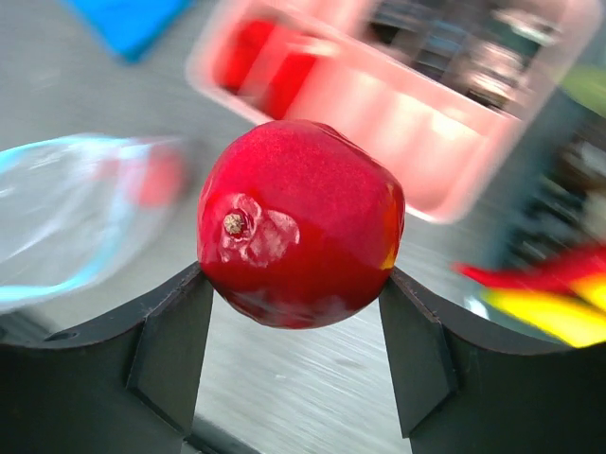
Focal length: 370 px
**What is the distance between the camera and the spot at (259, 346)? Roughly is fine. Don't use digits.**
Forty-five centimetres.

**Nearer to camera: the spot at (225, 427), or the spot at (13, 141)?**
The spot at (225, 427).

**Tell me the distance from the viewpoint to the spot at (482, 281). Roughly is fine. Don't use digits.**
Thirty-one centimetres.

